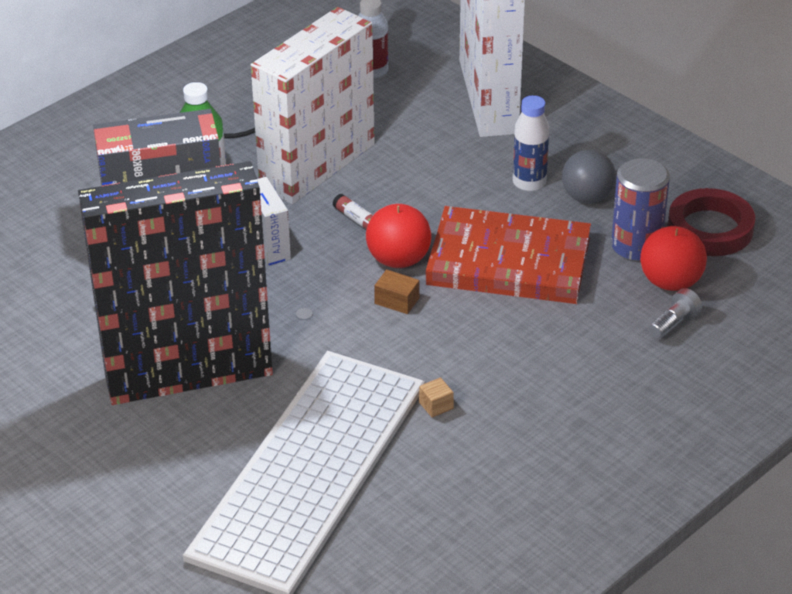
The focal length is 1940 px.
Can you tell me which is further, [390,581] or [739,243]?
[739,243]

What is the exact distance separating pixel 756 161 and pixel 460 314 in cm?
142.7

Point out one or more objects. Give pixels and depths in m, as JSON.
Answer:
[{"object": "keyboard", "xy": [305, 475], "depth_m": 2.205}]

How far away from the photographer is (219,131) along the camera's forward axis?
99.33 inches

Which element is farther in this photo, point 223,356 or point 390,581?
point 223,356

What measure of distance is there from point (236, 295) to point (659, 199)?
562 mm

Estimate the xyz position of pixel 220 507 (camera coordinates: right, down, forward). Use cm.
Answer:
(-19.6, 23.5, 217.2)

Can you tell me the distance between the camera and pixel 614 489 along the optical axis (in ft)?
7.25

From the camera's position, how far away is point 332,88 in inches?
100.62

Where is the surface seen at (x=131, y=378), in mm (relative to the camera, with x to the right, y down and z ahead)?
(-313, 96, 2294)

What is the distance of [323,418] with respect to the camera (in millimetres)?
2273

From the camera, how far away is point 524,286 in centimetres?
244.3

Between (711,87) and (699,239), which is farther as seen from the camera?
(711,87)

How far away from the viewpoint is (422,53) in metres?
2.86

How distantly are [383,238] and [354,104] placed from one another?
0.818 ft

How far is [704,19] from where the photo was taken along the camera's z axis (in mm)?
4057

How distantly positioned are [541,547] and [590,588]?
0.253ft

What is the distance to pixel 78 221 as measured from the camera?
101.36 inches
